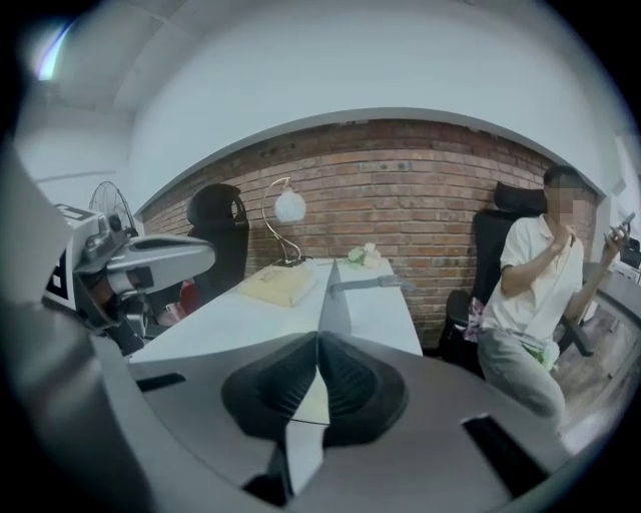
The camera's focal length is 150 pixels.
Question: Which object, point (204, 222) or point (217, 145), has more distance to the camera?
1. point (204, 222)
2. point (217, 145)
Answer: 2.

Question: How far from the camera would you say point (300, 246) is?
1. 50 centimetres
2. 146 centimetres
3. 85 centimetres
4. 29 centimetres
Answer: 3.

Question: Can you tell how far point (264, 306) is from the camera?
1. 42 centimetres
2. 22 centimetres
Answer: 1.

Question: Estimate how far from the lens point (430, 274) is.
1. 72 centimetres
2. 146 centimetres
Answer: 1.

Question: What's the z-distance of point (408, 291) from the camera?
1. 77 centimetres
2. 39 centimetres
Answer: 1.

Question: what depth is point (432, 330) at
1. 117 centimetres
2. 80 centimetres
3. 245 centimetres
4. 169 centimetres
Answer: 2.

